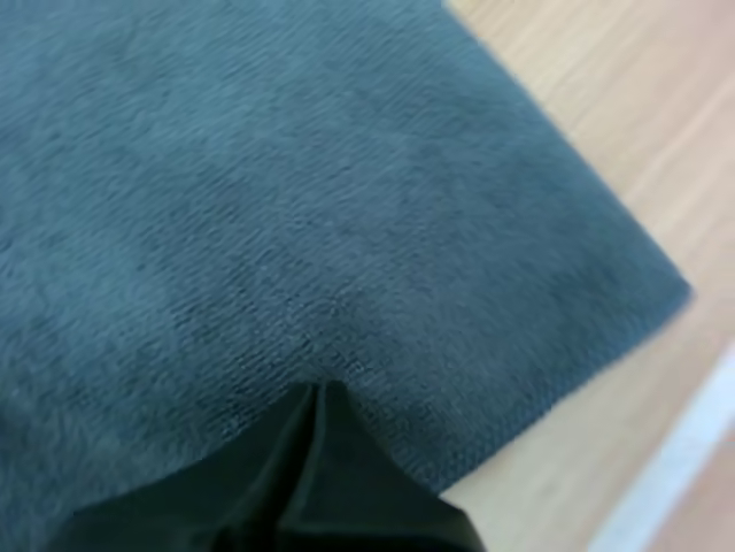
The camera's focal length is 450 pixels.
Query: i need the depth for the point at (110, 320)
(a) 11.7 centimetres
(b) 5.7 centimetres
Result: a
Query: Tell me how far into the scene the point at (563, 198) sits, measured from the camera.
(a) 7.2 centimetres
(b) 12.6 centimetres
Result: b
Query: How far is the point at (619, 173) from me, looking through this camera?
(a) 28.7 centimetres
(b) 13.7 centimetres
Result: b
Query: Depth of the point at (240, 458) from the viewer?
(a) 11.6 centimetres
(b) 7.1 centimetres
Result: b
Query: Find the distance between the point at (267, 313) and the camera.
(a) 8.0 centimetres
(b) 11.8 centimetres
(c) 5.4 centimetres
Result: b
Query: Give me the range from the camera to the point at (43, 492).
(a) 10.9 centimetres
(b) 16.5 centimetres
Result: a
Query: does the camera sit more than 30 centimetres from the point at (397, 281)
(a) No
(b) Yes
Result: a
